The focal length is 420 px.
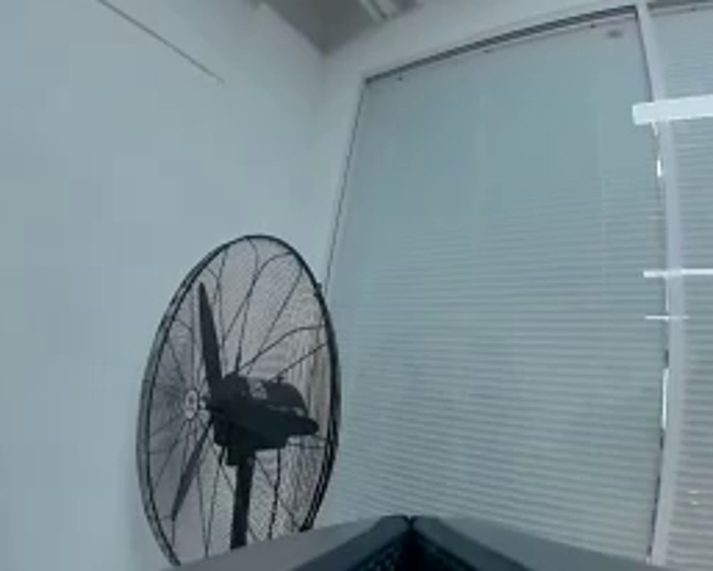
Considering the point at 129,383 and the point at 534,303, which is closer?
the point at 534,303

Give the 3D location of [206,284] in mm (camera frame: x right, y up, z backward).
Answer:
(-398, 6, -1106)

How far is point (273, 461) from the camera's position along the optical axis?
95.0cm

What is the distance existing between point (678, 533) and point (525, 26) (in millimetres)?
1656

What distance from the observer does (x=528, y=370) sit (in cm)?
102.1

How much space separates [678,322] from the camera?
0.815 metres

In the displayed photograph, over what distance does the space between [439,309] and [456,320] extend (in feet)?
0.224

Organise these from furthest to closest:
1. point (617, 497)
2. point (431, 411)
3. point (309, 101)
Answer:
point (309, 101)
point (431, 411)
point (617, 497)

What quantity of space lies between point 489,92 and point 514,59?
0.165 metres

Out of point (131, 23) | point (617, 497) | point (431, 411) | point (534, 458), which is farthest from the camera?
point (131, 23)

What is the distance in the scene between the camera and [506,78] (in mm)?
1342

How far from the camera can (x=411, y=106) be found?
1.581 m

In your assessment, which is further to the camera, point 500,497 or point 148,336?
point 148,336

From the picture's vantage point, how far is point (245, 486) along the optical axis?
37.12 inches

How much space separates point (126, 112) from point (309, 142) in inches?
32.12

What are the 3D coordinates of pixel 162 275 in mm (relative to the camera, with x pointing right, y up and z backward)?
(-641, 36, -1356)

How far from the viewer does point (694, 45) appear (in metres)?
0.938

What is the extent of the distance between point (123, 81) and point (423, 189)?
1.080 m

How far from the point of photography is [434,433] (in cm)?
113.6

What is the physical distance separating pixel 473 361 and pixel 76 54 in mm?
1551

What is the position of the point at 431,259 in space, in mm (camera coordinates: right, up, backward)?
(236, 86, -1316)

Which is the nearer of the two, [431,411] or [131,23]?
[431,411]

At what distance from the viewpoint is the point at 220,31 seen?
1.587 metres
